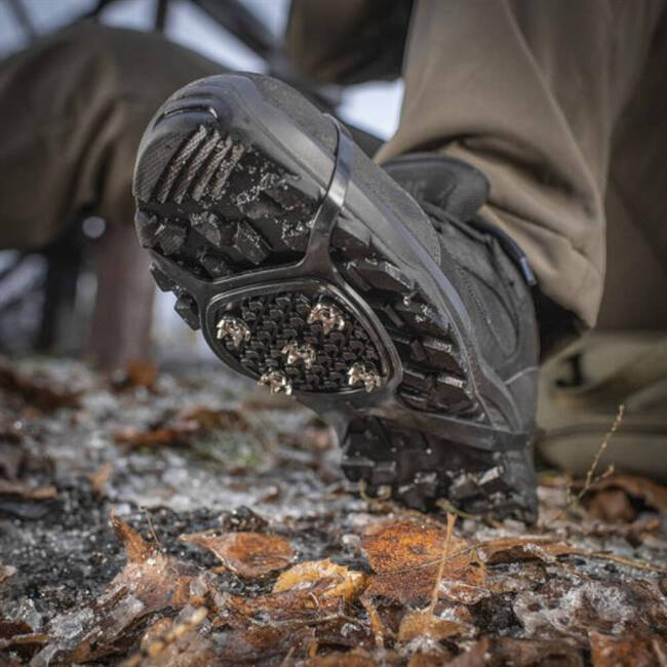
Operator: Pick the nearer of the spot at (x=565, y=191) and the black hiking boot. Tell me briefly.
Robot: The black hiking boot, it seems.
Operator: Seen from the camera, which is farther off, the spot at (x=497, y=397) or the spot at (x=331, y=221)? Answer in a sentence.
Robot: The spot at (x=497, y=397) is further away.
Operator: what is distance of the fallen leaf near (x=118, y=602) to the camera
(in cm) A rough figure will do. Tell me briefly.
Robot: Depth: 38 cm.
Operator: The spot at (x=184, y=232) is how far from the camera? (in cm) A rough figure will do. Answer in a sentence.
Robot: I'd estimate 40 cm.
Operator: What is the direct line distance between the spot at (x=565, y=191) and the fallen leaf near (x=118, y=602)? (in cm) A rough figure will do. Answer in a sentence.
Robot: It's about 30 cm.
